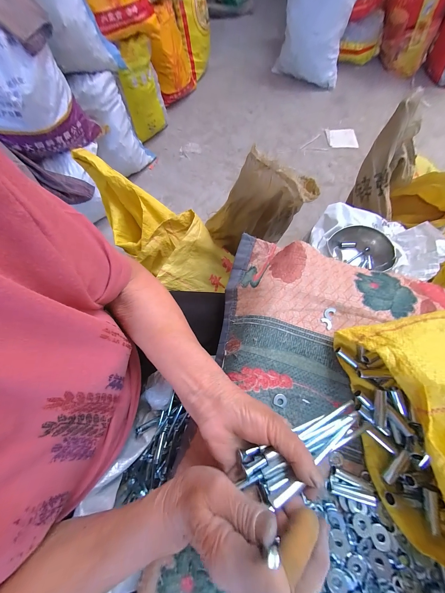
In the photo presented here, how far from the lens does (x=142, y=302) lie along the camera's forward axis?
0.268m

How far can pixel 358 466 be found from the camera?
0.825 ft

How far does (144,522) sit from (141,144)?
125.6 centimetres

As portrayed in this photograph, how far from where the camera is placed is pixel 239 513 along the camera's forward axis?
162 mm

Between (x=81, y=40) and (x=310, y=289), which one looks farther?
(x=81, y=40)

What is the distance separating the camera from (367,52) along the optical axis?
119.6 centimetres

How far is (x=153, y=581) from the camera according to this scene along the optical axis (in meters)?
0.223

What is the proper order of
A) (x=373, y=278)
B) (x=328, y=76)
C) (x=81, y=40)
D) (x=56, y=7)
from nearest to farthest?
(x=373, y=278) < (x=56, y=7) < (x=81, y=40) < (x=328, y=76)

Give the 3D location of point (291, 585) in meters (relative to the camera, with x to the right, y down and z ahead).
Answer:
(0.043, 0.181, 0.130)

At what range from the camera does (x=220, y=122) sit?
1.170m

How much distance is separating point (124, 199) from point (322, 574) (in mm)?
753

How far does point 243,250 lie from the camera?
0.374 m

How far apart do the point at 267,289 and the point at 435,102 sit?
1.685m

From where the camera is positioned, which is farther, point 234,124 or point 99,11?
point 234,124

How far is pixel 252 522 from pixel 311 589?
1.98 inches

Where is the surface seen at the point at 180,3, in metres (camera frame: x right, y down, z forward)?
(-0.172, -1.213, 0.859)

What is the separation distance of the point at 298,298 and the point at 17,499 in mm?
360

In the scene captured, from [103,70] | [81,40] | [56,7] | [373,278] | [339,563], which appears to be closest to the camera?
[339,563]

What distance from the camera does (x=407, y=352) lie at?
0.213m

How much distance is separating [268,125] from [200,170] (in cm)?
49.5

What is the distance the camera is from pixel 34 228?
143 millimetres

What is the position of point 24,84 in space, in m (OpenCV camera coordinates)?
(-0.496, -0.531, 0.521)

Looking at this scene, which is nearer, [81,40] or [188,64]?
[81,40]
